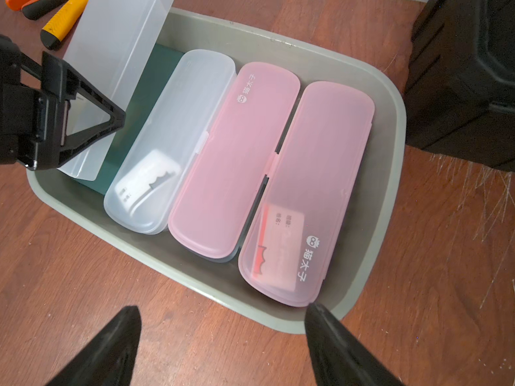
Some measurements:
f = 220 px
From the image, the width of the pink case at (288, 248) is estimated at 8cm.
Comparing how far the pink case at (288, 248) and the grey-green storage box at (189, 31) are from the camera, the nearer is the pink case.
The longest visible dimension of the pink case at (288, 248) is 22cm.
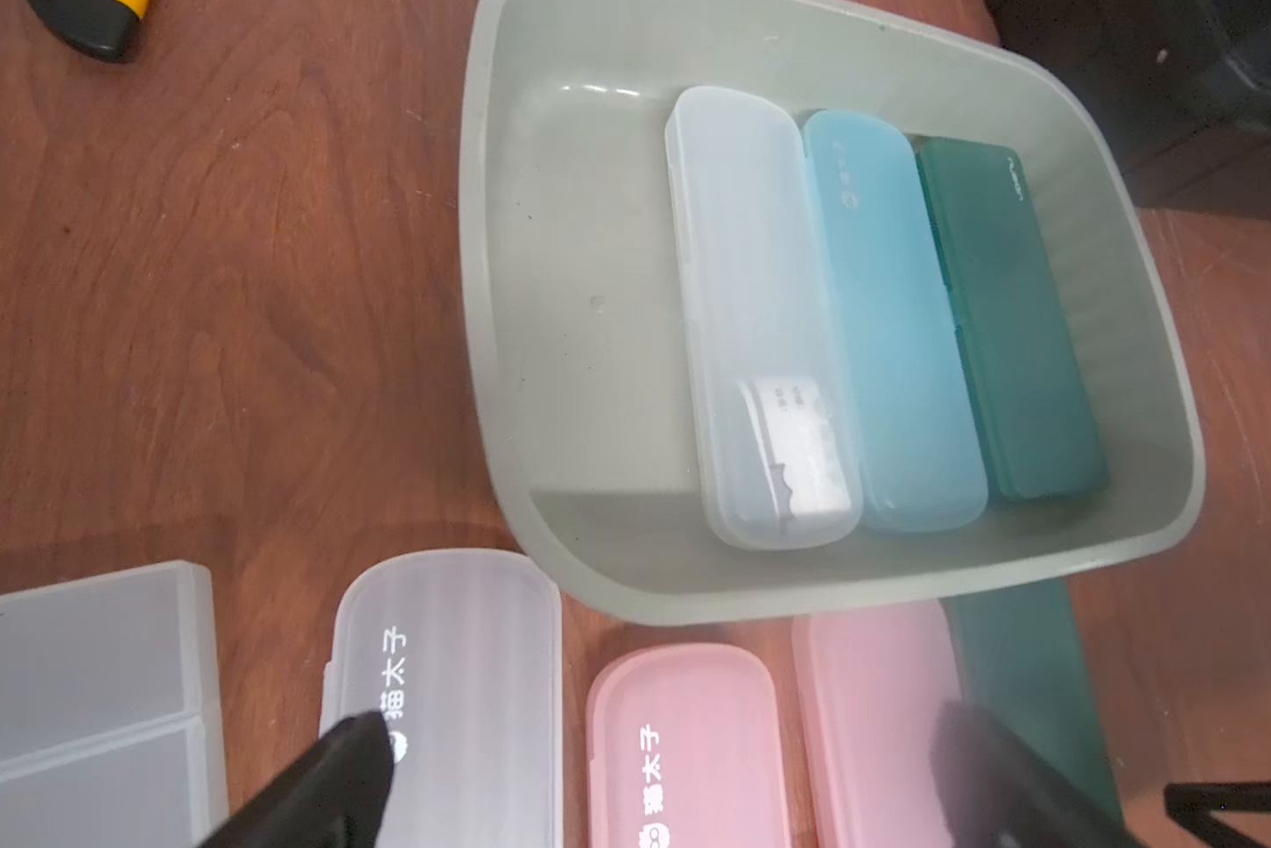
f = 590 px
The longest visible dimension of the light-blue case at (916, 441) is 21cm.
